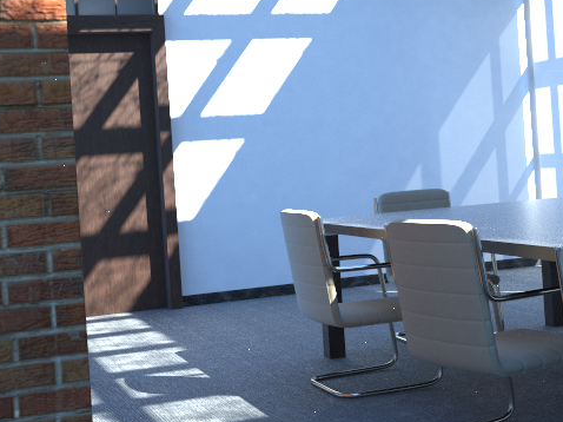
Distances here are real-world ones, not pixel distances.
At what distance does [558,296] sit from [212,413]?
2.66 metres

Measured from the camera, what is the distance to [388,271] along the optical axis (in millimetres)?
6657

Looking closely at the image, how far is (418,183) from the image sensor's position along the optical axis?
952 centimetres

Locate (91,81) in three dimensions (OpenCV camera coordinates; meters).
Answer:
(-1.55, -1.06, 8.60)

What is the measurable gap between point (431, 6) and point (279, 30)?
151cm

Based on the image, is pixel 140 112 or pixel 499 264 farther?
pixel 499 264

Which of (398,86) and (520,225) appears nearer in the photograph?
(520,225)

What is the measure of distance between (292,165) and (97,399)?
3960 mm

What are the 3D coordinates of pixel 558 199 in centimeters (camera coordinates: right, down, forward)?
(176, -7, 654)

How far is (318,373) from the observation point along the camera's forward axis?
5.77 meters

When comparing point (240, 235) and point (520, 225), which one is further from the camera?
point (240, 235)

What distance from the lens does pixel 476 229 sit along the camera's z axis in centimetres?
367

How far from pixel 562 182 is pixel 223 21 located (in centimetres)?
342

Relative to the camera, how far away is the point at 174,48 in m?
8.76

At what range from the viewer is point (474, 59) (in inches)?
381

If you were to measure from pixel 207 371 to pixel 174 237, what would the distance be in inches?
110

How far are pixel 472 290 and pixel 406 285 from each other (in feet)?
1.25

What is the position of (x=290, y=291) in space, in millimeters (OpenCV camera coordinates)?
(81, 698, 9137)

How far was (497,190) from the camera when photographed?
385 inches

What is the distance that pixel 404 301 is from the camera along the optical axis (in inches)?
162

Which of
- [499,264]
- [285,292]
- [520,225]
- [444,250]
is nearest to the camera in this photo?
[444,250]

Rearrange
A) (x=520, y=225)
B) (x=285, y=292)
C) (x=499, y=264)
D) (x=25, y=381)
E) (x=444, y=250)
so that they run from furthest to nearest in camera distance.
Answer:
(x=499, y=264) → (x=285, y=292) → (x=520, y=225) → (x=444, y=250) → (x=25, y=381)

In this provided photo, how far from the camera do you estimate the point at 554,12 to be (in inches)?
368
